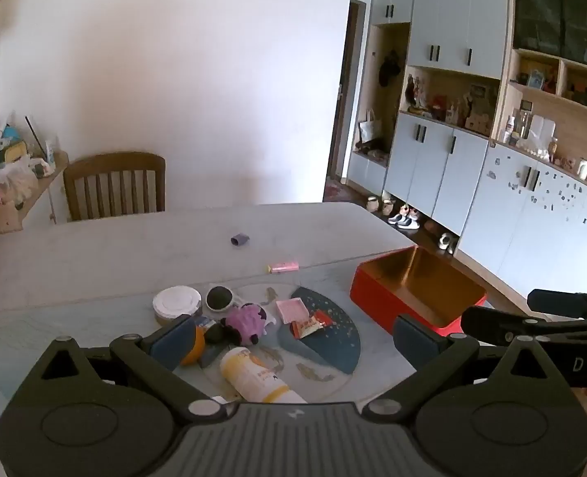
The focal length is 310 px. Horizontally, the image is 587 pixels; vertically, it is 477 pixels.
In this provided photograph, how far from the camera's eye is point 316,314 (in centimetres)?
44.5

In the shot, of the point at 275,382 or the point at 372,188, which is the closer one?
the point at 275,382

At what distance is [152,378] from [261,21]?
1.423 metres

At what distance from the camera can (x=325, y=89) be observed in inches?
54.20

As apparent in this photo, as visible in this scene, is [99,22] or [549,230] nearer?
[99,22]

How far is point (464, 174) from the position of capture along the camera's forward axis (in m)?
2.023

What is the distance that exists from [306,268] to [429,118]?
2289mm

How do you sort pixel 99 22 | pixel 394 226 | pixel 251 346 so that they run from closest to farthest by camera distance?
pixel 251 346, pixel 99 22, pixel 394 226

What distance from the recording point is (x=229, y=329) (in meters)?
0.378

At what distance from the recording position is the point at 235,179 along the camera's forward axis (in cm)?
141.7

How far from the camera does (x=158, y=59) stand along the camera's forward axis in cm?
100.3

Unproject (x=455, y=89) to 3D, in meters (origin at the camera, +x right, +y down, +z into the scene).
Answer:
(1.434, -1.335, 2.227)

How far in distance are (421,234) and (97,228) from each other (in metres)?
2.485

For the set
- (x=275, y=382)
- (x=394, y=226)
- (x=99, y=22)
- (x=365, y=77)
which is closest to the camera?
(x=275, y=382)

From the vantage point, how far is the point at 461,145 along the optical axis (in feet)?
6.560

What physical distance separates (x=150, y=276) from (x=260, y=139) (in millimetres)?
1031

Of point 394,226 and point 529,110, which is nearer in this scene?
point 529,110

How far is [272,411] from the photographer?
0.056m

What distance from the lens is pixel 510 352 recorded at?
71 millimetres

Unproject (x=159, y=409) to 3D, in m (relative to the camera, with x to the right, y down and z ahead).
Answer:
(-0.029, 0.036, 0.054)

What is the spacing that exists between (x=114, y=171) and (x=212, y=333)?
101.8 centimetres

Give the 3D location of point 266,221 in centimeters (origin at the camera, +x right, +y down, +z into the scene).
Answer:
(-6.5, -4.2, 73.2)

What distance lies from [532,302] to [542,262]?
1939 millimetres
